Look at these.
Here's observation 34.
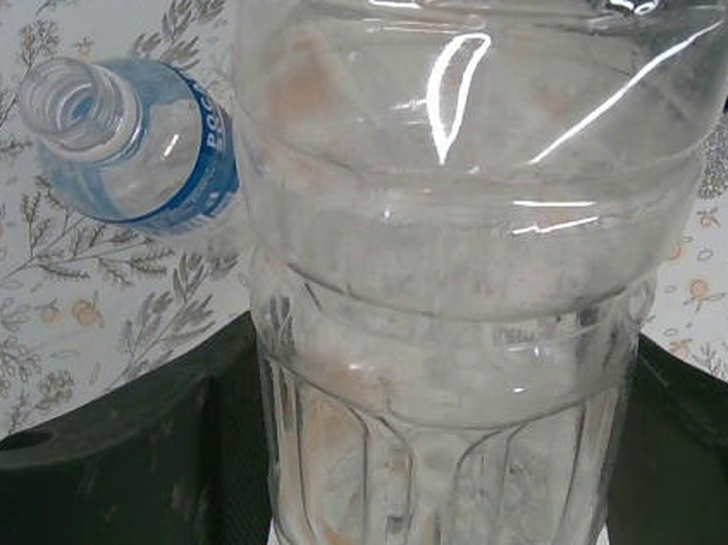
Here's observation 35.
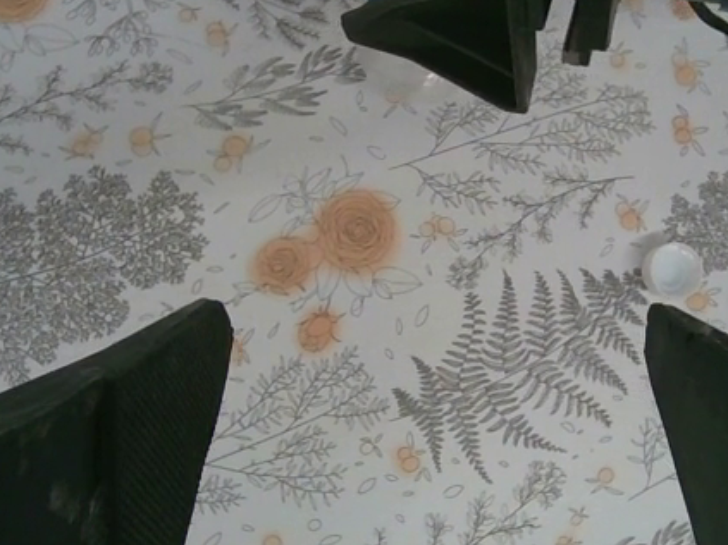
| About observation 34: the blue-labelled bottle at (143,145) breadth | 6.5 cm. |
